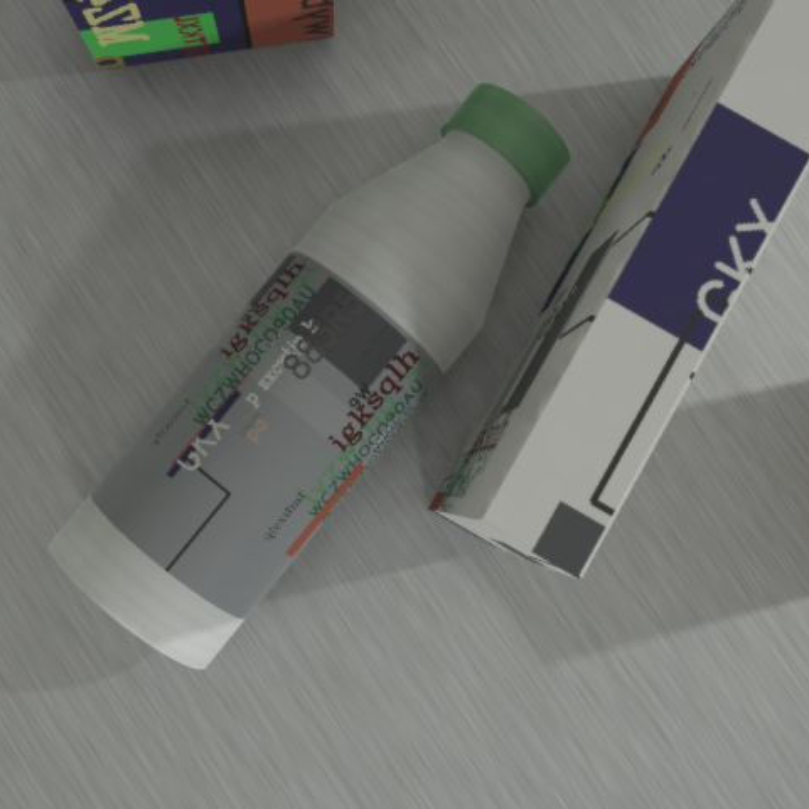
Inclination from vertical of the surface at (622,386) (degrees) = 90°
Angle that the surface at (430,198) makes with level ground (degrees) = 24°
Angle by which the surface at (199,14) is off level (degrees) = 90°
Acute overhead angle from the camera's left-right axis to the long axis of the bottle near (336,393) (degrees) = 51°
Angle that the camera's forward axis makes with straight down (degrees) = 5°
